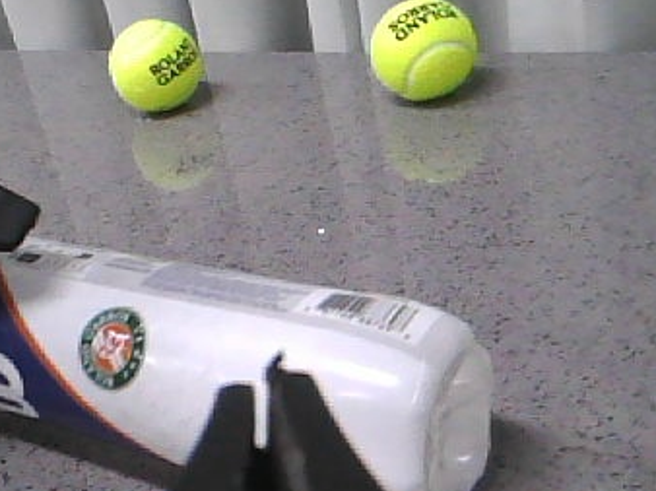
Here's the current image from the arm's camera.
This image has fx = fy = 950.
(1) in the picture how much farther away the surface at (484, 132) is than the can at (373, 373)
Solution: Approx. 0.296 m
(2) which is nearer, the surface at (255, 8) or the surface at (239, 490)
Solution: The surface at (239, 490)
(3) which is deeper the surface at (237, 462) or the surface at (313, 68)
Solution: The surface at (313, 68)
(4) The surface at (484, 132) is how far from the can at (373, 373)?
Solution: Approx. 0.325 m
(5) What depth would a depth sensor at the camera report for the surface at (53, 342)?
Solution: Approx. 0.341 m
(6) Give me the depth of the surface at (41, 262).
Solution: Approx. 0.365 m
